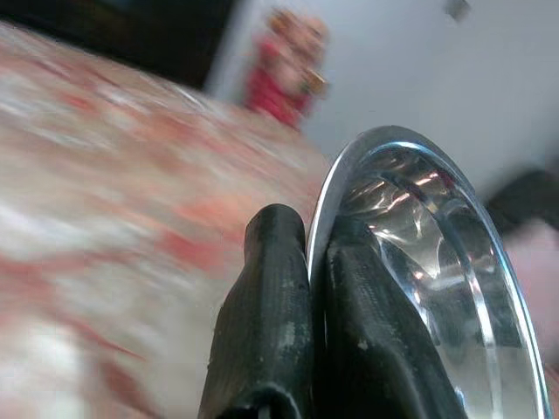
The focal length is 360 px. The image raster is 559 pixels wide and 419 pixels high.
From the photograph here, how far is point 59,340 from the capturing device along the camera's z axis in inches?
7.65

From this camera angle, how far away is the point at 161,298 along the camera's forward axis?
0.252m

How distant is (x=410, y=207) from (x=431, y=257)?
0.031 m

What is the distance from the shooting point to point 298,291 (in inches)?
2.45

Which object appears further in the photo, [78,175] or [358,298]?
[78,175]

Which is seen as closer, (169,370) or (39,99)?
(169,370)

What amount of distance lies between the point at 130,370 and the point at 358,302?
18.6 centimetres

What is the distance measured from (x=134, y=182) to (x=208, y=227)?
0.289 feet

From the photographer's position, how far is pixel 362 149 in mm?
108

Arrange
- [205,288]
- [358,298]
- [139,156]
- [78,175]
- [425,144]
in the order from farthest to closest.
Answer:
1. [139,156]
2. [78,175]
3. [205,288]
4. [425,144]
5. [358,298]

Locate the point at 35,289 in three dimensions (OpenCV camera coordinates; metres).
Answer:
(-0.150, 0.051, 0.212)

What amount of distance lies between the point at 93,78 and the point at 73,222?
359 millimetres

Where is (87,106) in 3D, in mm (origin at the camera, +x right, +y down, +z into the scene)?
(-249, -129, 450)

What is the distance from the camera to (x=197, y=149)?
0.500 m

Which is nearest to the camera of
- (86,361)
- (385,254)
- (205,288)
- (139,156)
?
(385,254)

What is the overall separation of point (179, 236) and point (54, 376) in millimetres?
156

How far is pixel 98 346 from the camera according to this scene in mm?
202

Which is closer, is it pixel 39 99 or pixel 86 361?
pixel 86 361

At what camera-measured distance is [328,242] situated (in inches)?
3.23

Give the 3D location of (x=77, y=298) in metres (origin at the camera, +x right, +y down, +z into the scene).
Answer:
(-0.128, 0.058, 0.220)

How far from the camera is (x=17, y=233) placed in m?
0.238

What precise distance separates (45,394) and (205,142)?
41.2 cm

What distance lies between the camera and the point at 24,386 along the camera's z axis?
16.9cm
